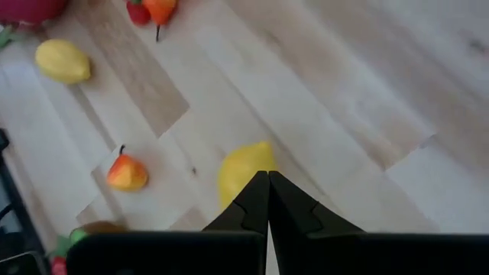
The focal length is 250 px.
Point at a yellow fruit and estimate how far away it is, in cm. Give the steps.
Pixel: (63, 62)
Edges: (58, 80), (69, 42)
Apparent size = √((69 - 58)² + (80 - 42)²) = 40 px
True size ≈ 4.1 cm
Depth = focal length · true size / apparent size = 250 · 4.1 / 40 = 25.6 cm
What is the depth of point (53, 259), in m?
0.23
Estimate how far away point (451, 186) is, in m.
0.17
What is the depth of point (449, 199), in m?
0.17
